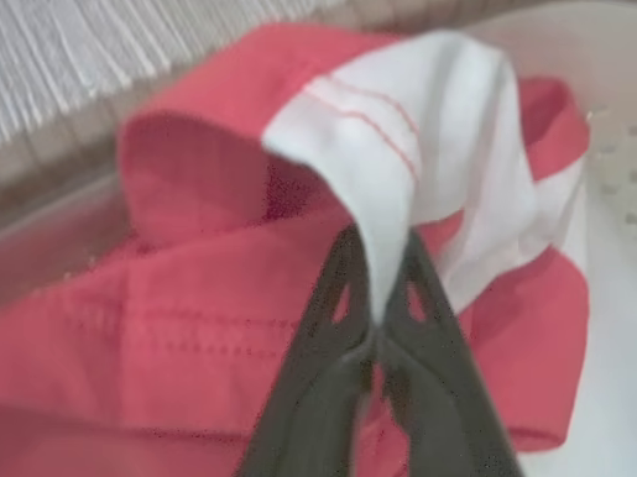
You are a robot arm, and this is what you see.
In this photo, of the spot at (115, 68) and the spot at (606, 59), the one closer to the camera is the spot at (606, 59).
Seen from the camera, the spot at (277, 4) lies further off than the spot at (429, 20) by about 16.1cm.
As for the spot at (511, 252) and the spot at (183, 33), the farther away is the spot at (183, 33).
